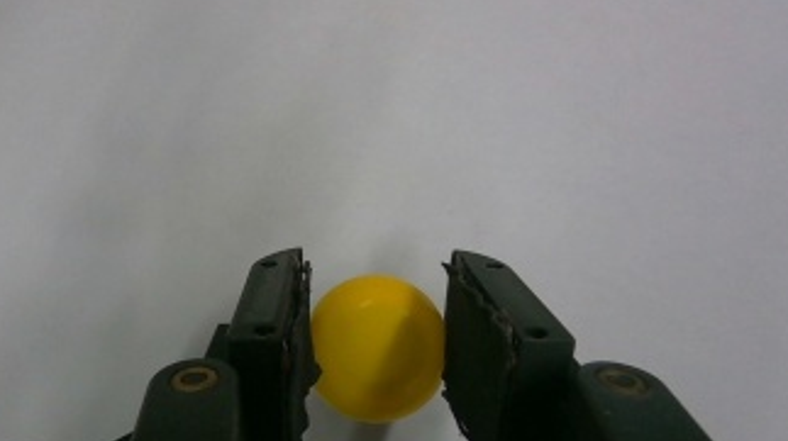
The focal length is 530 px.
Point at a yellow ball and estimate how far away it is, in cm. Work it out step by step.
Location: (376, 349)
Edges: (372, 273), (387, 423)
Span in pixels = sqrt((387 - 372)^2 + (423 - 273)^2) = 151 px
Physical span: about 2.6 cm
Depth = focal length * physical span / span in pixels = 530 * 2.6 / 151 = 9.1 cm
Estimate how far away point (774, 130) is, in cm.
14.9
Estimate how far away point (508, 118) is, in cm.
14.8
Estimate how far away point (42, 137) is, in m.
0.14
